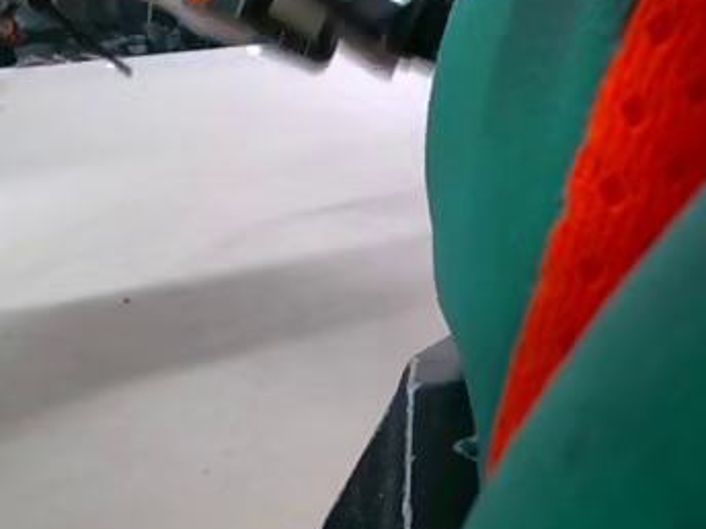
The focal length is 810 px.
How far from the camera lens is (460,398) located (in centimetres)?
7.4

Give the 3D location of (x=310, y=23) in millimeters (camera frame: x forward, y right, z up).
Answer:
(211, -11, 62)

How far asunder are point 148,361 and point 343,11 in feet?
0.67

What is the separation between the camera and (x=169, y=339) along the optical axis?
0.37 m

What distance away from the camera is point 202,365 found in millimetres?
356

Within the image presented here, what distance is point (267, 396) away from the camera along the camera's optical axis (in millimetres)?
335

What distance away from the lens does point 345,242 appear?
1.458 feet

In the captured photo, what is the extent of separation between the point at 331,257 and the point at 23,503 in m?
0.19

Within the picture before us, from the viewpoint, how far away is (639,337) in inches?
2.10

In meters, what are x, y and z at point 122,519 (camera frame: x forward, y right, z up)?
(0.283, -0.078, -0.087)

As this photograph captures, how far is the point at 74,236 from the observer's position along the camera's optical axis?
1.519 ft

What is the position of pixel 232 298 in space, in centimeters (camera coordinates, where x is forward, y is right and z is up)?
(40.1, -5.7, -1.6)

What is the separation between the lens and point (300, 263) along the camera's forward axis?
0.43 metres

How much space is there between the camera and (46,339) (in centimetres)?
37.9
